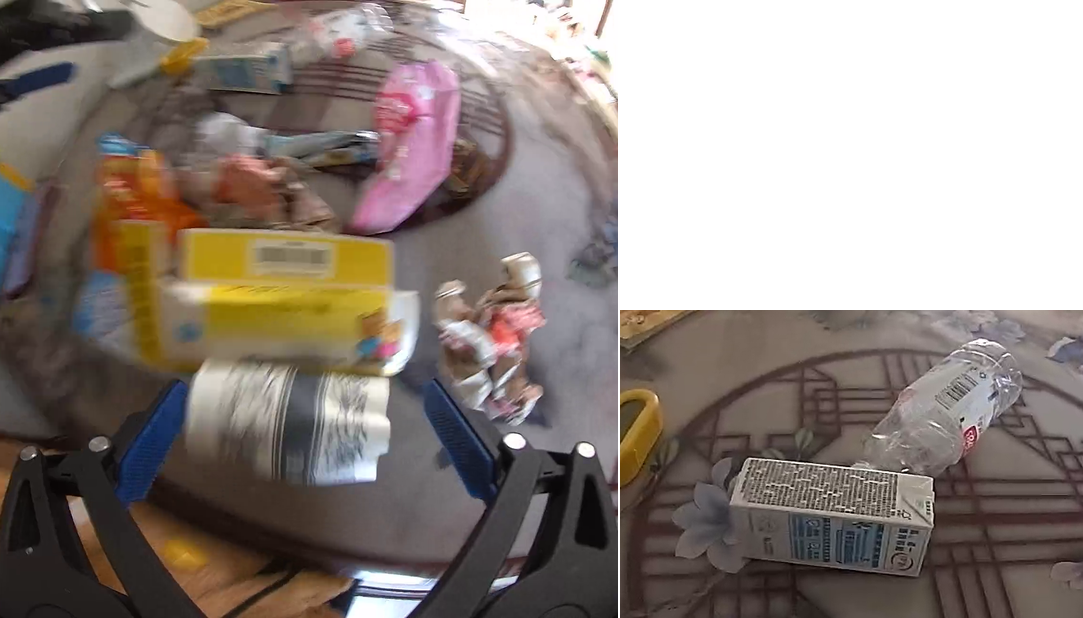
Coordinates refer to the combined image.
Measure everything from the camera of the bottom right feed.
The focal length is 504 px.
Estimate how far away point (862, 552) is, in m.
0.281
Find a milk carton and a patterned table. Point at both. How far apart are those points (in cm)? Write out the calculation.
Milk carton: pixel (834, 514), depth ≈ 25.7 cm
Patterned table: pixel (1075, 382), depth ≈ 47.7 cm
Offset in the image plane ≈ 25.5 cm
Depth offset = 47.7 - 25.7 = 22.0 cm
Total distance = √(offset in the image plane² + depth offset²) = √(25.5² + 22.0²) = 33.7 cm
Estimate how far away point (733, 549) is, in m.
0.297
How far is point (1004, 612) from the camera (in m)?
0.299
